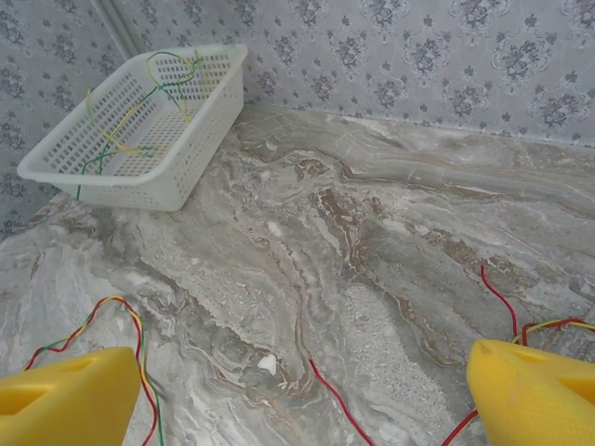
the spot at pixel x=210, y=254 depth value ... 48.2 cm.
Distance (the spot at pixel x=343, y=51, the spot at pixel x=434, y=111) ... 16.7 cm.
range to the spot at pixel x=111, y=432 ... 8.2 cm.
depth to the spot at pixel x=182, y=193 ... 53.5 cm.
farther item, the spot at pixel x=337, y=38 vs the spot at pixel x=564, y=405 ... The spot at pixel x=337, y=38.
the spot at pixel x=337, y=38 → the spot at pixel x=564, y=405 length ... 57.2 cm.
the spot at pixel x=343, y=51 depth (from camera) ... 55.4 cm.
